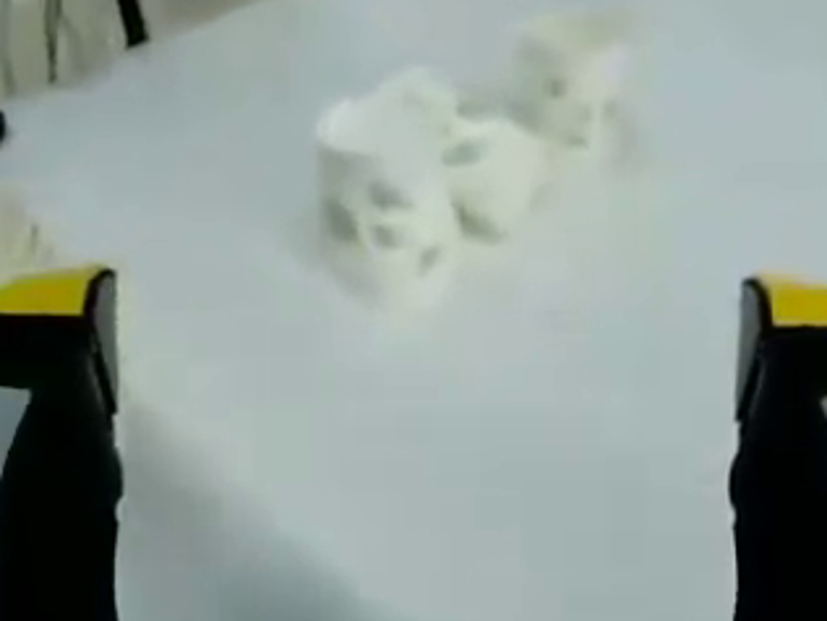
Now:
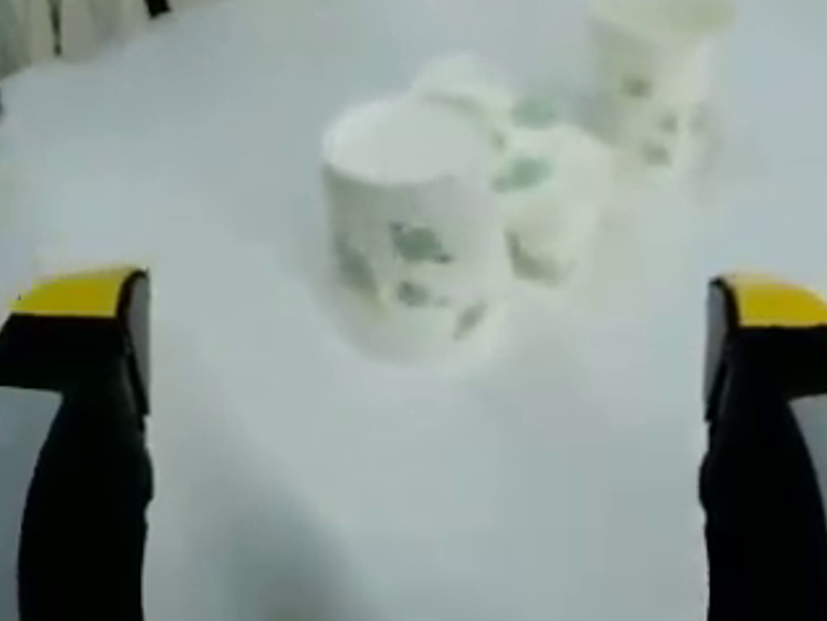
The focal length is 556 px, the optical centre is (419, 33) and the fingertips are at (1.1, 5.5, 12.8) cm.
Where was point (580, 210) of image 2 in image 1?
[513, 185]
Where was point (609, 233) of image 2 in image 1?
[537, 203]
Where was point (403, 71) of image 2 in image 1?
[368, 84]
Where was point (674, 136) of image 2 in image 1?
[589, 127]
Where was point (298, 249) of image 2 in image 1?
[294, 227]
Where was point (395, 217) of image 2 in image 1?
[373, 186]
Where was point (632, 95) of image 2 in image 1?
[552, 94]
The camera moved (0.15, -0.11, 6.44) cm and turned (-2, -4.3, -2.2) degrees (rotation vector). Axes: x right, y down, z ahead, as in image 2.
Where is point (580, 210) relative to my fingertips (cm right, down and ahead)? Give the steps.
Same point in image 1: (513, 185)
Lens distortion: too large to triangulate
Depth ≈ 20.8 cm
Right of the camera ≈ 6.5 cm
Down from the camera ≈ 7.1 cm
Offset = (right, down, depth) − fingertips = (6.5, 7.1, 20.8) − (1.1, 5.5, 12.8) = (5.4, 1.6, 8.0) cm
Would closing now pinch that exact spot? no
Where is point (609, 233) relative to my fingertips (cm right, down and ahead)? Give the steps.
Same point in image 1: (537, 203)
Lens distortion: too large to triangulate
Depth ≈ 21.5 cm
Right of the camera ≈ 8.0 cm
Down from the camera ≈ 8.5 cm
Offset = (right, down, depth) − fingertips = (8.0, 8.5, 21.5) − (1.1, 5.5, 12.8) = (6.9, 3.0, 8.7) cm
Would closing now pinch that exact spot? no
